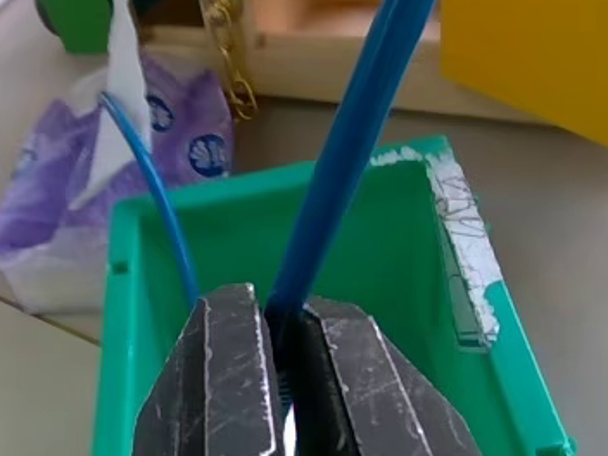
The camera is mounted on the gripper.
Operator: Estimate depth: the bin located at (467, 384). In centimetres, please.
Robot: 20.5 centimetres
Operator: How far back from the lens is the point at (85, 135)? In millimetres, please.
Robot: 341 millimetres
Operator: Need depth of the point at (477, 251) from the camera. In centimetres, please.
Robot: 21.2 centimetres
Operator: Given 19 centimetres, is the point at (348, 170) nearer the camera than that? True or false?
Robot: true
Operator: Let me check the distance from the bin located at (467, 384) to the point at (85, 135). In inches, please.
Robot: 9.0 inches
